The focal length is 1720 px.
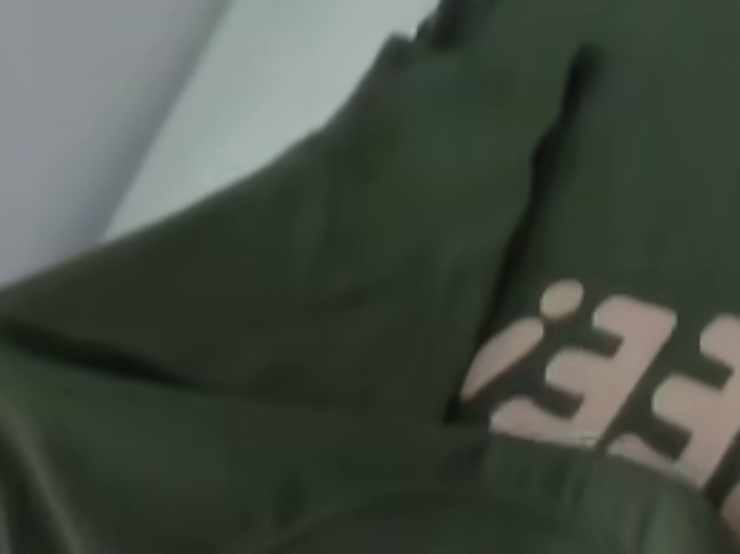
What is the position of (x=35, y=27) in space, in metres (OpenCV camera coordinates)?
(-0.197, -0.147, 1.002)

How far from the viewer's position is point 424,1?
0.77 meters

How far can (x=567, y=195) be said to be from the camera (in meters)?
0.57

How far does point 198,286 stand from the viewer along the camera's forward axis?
585 mm

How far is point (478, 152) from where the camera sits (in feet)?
2.02

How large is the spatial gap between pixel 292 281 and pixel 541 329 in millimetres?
95

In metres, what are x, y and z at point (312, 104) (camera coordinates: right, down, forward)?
(-0.027, -0.082, 0.815)

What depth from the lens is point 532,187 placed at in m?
0.59

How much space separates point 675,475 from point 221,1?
643 millimetres

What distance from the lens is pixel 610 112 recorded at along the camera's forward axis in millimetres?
574

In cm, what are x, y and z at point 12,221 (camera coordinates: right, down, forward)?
(-21.1, -3.2, 101.1)

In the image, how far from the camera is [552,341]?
1.753ft

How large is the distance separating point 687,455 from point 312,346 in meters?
0.16

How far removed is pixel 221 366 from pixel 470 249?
0.308ft

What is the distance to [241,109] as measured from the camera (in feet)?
2.97

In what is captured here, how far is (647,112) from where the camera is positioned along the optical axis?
21.86 inches

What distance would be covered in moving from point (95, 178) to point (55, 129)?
0.04 m
